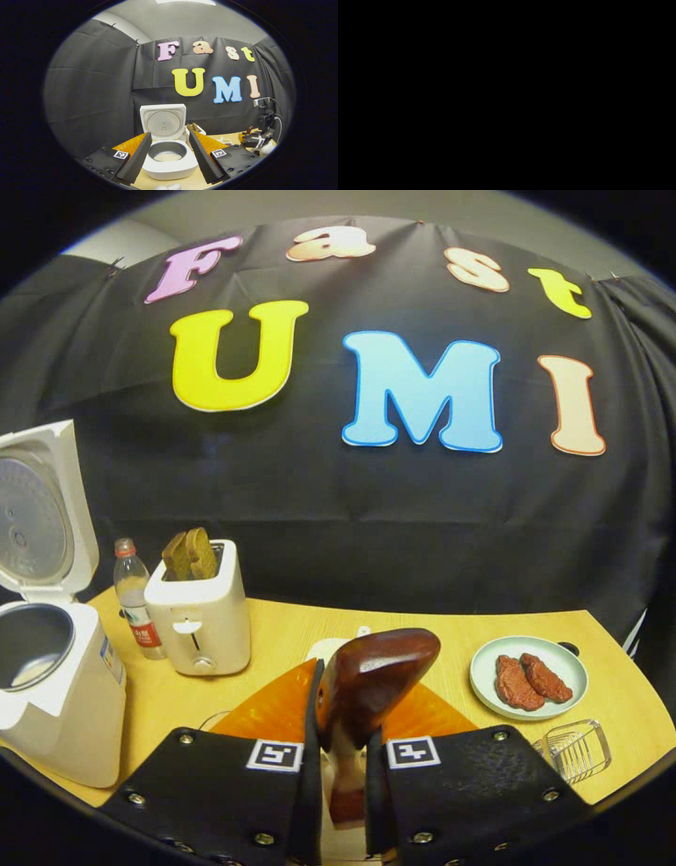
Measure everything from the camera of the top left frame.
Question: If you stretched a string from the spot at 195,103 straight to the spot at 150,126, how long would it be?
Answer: ~57.6 cm

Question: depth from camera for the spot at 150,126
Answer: Somewhere near 46.5 cm.

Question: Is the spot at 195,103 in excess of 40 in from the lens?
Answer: Nope.

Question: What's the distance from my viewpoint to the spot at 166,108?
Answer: Depth: 43.4 cm.

